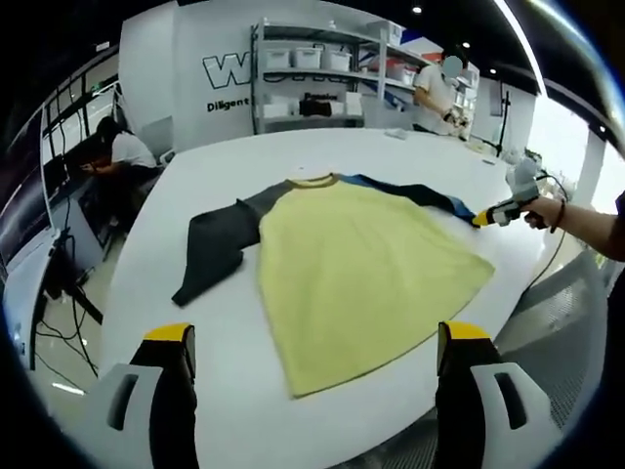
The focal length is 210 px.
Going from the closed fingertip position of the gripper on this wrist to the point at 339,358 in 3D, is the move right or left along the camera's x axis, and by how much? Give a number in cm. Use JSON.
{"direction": "right", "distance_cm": 2.5}

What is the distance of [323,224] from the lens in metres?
0.36

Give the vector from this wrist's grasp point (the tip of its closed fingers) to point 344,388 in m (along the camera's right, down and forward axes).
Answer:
(0.029, 0.099, 0.036)

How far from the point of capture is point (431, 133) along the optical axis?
1461mm

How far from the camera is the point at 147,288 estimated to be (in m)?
0.23

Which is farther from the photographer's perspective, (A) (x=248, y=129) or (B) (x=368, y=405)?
(A) (x=248, y=129)

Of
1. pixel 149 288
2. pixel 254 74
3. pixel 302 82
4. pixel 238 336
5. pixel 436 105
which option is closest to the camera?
pixel 238 336

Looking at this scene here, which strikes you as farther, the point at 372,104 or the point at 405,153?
the point at 372,104

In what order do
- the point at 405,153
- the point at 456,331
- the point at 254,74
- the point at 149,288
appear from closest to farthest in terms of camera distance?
the point at 456,331
the point at 149,288
the point at 405,153
the point at 254,74

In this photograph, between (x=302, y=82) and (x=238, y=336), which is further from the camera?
(x=302, y=82)

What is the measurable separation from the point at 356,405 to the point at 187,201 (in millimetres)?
518

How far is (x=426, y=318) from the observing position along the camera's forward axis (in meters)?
0.22

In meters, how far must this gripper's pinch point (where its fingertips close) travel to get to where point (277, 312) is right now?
0.12

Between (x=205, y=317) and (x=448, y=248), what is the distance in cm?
39.3

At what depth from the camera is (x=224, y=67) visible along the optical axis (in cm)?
167.4

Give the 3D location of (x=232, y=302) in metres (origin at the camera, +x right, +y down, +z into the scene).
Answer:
(-0.106, 0.085, 0.237)

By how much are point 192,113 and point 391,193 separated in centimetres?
254.4

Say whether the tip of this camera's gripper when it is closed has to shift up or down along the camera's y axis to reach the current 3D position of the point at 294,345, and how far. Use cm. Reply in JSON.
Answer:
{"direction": "down", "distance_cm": 6.6}

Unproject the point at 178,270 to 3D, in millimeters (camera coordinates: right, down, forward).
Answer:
(-218, 56, 270)

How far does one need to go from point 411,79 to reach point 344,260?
10.733ft

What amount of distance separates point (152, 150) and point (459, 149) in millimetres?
2617

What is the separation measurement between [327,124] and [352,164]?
228.4cm

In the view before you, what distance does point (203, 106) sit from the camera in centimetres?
185.7

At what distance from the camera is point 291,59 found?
160.2 centimetres

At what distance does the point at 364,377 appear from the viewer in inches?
6.64

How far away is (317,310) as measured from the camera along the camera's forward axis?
231mm

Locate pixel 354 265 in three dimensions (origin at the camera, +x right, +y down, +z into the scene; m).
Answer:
(0.053, 0.043, 0.286)
